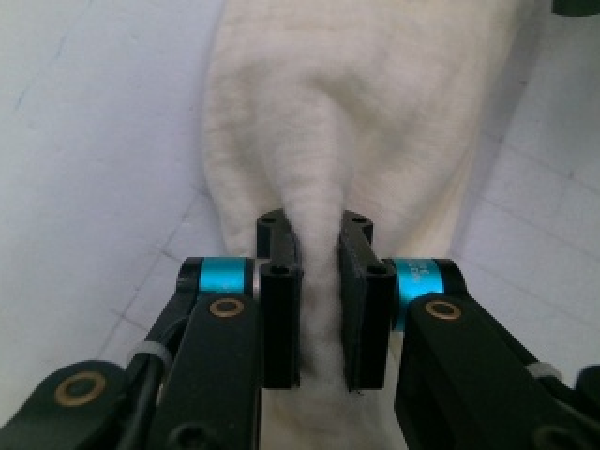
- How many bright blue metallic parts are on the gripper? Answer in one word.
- Two
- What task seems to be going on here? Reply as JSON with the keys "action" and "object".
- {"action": "gripping", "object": "cream cloth"}
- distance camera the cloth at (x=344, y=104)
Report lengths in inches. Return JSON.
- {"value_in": 3.6}
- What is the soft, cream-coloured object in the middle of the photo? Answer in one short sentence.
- It is a piece of cloth.
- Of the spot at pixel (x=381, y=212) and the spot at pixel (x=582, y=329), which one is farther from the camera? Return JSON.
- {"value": "spot at pixel (x=582, y=329)"}
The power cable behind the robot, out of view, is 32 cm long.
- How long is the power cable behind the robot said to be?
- 32 cm
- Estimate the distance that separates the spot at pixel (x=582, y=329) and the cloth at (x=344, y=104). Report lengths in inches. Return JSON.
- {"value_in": 3.8}
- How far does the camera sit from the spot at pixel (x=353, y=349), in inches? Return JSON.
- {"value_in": 3.1}
